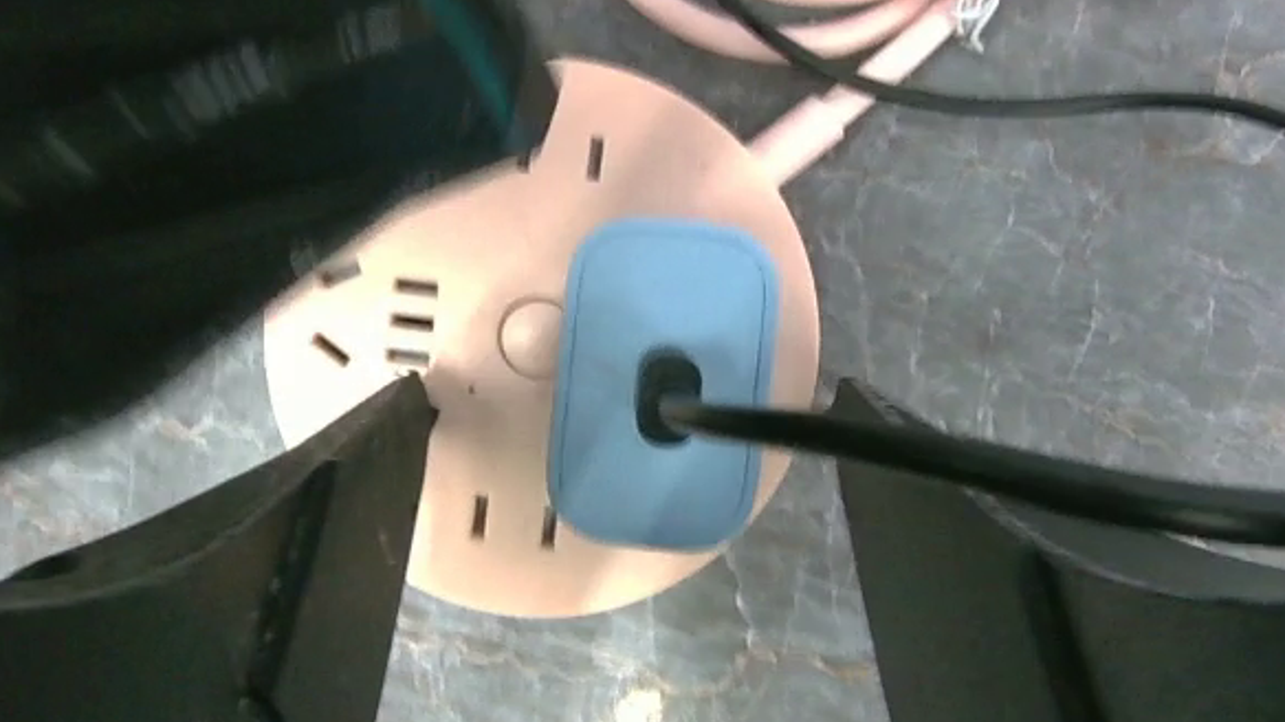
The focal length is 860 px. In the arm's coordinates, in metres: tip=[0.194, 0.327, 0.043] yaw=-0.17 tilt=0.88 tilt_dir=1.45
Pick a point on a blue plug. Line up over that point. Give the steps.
Blue plug: pixel (674, 300)
Spot straight below the gripper: (631, 401)
Error right in the picture ≈ 0.008 m
Error up in the picture ≈ 0.018 m
Picture right, in the arm's axes = (cos(yaw), sin(yaw)) = (cos(-0.17), sin(-0.17)) = (0.986, -0.169)
Picture up, in the arm's axes = (-sin(yaw), cos(yaw)) = (0.169, 0.986)
Move = error right × picture right + error up × picture up = 0.008 × (0.986, -0.169) + 0.018 × (0.169, 0.986) = (0.011, 0.016) m
Goal = tip + move = (0.194, 0.327) + (0.011, 0.016) = (0.205, 0.343) m
Distance to move = √(0.011² + 0.016²) = 0.019 m
Lined up before moving (within 0.02 m)? 0.019 < 0.02, so yes
